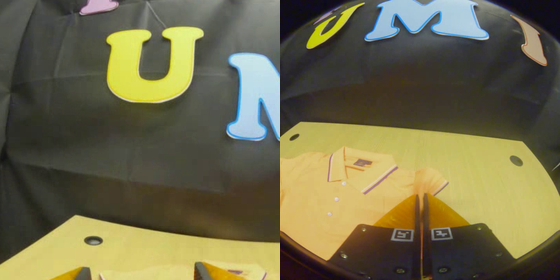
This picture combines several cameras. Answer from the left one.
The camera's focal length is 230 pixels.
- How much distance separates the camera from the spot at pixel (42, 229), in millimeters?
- roughly 819 millimeters
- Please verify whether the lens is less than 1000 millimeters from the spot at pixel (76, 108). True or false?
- true
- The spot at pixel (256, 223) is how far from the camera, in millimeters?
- roughly 619 millimeters
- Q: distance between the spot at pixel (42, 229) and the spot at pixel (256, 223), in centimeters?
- roughly 85.7 centimeters
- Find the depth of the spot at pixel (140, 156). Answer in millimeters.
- roughly 736 millimeters
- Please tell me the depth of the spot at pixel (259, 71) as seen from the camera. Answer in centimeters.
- roughly 65.0 centimeters
